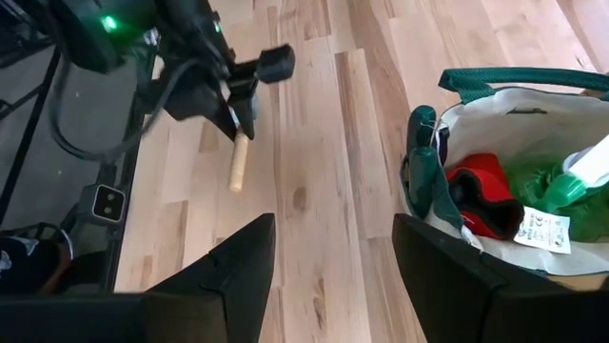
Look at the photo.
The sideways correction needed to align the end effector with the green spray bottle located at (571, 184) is 0.139 m to the right.
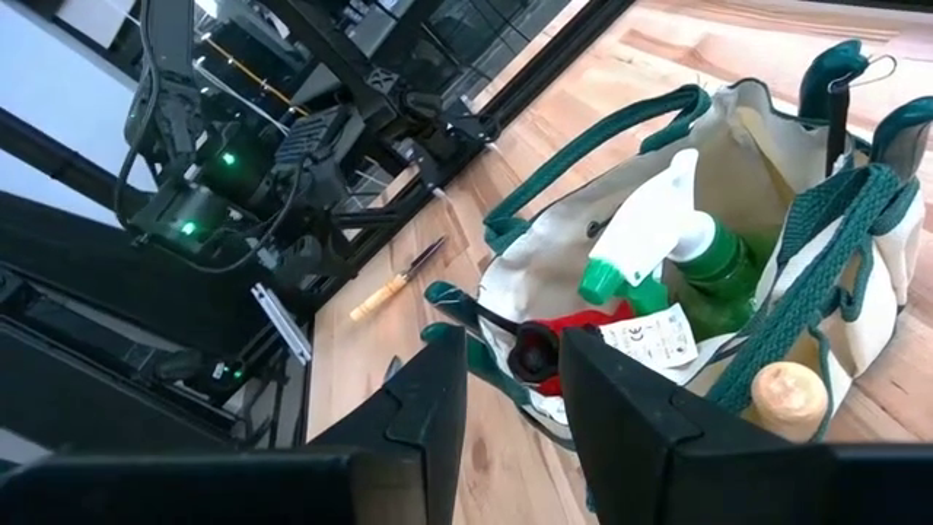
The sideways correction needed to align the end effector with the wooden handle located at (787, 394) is 0.063 m to the right.
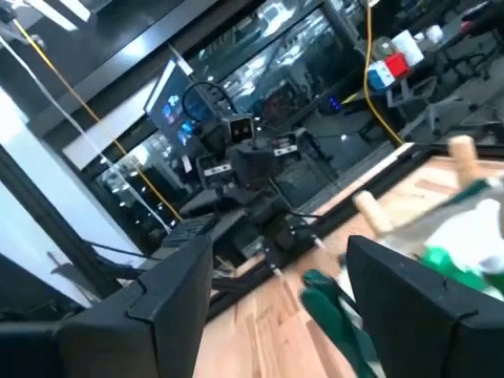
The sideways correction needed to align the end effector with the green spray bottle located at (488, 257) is 0.137 m to the right.
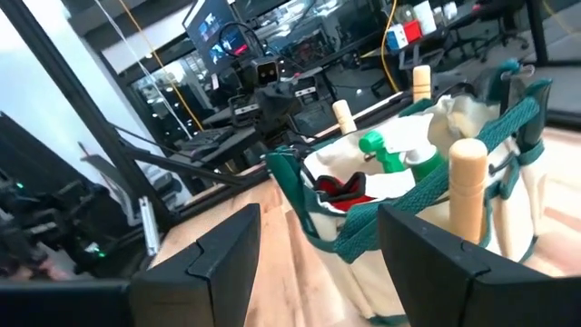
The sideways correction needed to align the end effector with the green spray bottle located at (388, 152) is 0.061 m to the right.
